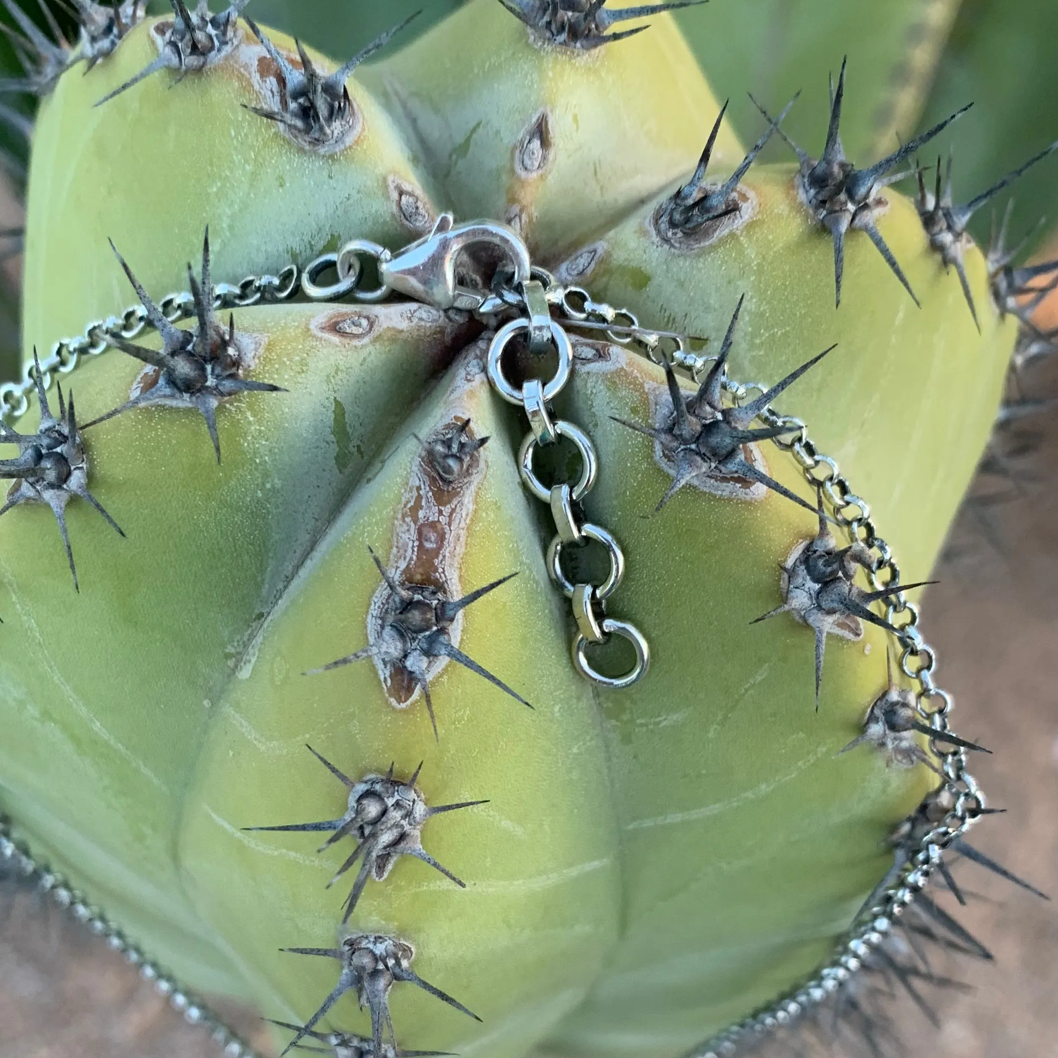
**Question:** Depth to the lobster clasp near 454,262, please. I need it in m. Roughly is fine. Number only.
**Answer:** 0.18

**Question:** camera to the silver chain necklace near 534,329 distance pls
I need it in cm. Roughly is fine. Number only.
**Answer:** 18

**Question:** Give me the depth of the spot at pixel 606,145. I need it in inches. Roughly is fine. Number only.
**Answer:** 8

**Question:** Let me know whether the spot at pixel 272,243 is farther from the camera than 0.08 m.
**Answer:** Yep

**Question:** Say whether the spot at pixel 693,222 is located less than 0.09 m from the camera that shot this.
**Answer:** Nope

